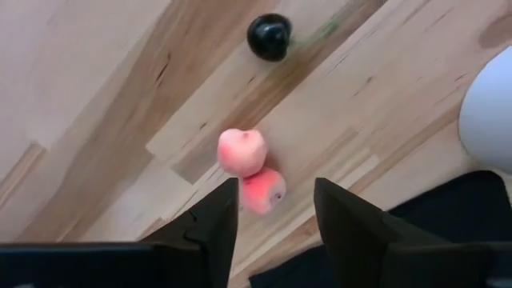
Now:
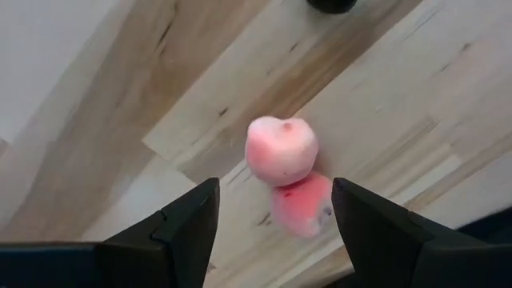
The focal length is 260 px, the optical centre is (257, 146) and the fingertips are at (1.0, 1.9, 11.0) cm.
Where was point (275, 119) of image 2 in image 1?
[238, 130]
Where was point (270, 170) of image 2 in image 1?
[233, 166]
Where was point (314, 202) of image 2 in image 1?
[266, 189]
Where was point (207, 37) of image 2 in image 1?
[191, 74]
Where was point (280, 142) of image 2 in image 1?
[240, 146]
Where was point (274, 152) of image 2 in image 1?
[236, 153]
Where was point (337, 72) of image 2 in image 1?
[282, 96]
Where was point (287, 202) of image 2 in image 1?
[248, 188]
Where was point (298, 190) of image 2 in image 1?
[255, 180]
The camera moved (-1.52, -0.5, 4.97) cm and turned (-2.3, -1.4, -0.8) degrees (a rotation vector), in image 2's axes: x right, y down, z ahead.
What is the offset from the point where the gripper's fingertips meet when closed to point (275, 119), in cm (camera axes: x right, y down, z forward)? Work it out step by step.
Match in image 1: (238, 130)
Lens distortion: small
With the camera's turn undone = (238, 130) rotated by (2.3, 1.4, 0.8) degrees = (245, 119)
Parallax in x = 245 - 275 = -30 px
Pixels from centre = 245 - 257 = -12 px
Depth = (focal length * move right - pixels from centre * move ahead) / parallax = (260 * (-1.52) - (-12) * 4.97) / (-30) = (-395.2 - (-59.64)) / (-30) = -335.56 / (-30) = 11.2 cm
Right of the camera = (x - centre x) * depth / focal length = (275 - 257) * 11.2 / 260 = 0.8 cm
Down from the camera = (y - centre y) * depth / focal length = (119 - 146) * 11.2 / 260 = -1.2 cm
From the fingertips = (right, down, depth) - fingertips = (0.8, -1.2, 11.2) - (1.0, 1.9, 11.0) = (-0.2, -3.1, 0.2) cm
If I closed now, would that point be between the fingertips? no
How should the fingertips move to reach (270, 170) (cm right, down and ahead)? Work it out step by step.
Match in image 1: (233, 166)
Lens distortion: small
With the camera's turn undone = (233, 166) rotated by (2.3, 1.4, 0.8) degrees = (239, 155)
Parallax in x = 239 - 270 = -31 px
Pixels from centre = 239 - 257 = -18 px
Depth = (focal length * move right - pixels from centre * move ahead) / parallax = (260 * (-1.52) - (-18) * 4.97) / (-31) = (-395.2 - (-89.46)) / (-31) = -305.74 / (-31) = 9.9 cm
Right of the camera = (x - centre x) * depth / focal length = (270 - 257) * 9.9 / 260 = 0.5 cm
Down from the camera = (y - centre y) * depth / focal length = (170 - 146) * 9.9 / 260 = 0.9 cm
From the fingertips = (right, down, depth) - fingertips = (0.5, 0.9, 9.9) - (1.0, 1.9, 11.0) = (-0.5, -1.0, -1.1) cm
If I closed now, would that point be between the fingertips? maybe
